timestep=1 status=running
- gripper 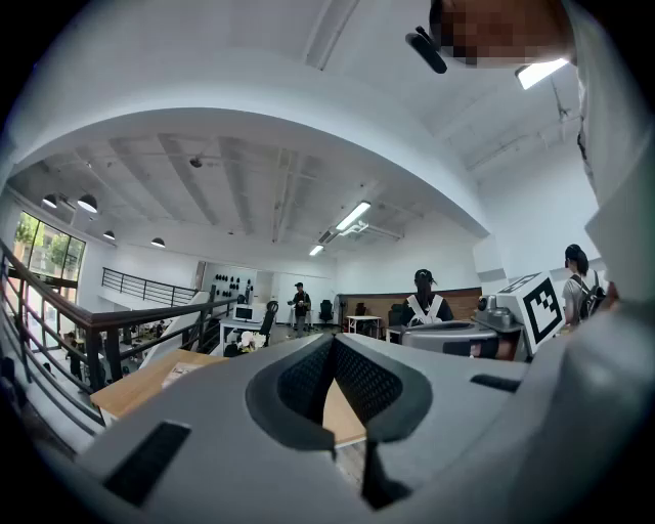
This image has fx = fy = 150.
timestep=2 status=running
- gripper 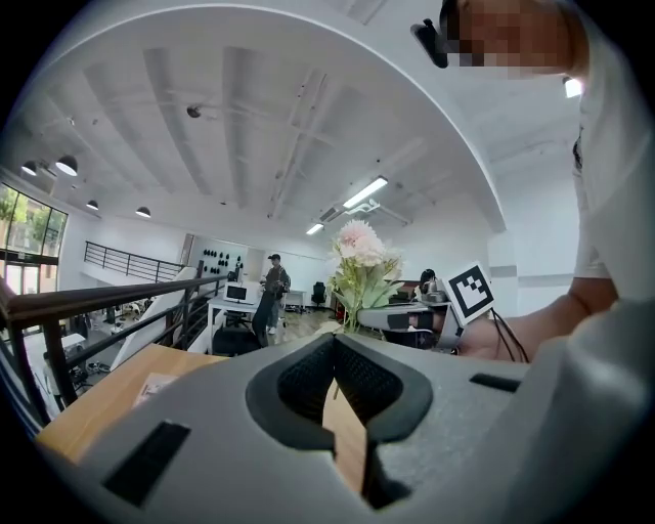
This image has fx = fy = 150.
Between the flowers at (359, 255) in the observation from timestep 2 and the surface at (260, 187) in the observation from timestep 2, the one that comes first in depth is the flowers at (359, 255) in the observation from timestep 2.
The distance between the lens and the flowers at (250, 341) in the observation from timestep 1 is 2.3 feet.
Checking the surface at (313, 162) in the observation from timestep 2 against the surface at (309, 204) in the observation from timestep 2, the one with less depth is the surface at (313, 162) in the observation from timestep 2.
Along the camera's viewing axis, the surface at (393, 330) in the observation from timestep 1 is 8.3 feet out.
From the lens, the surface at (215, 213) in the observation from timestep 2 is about 16.2 feet away.
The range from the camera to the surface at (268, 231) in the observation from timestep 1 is 18.8 feet.
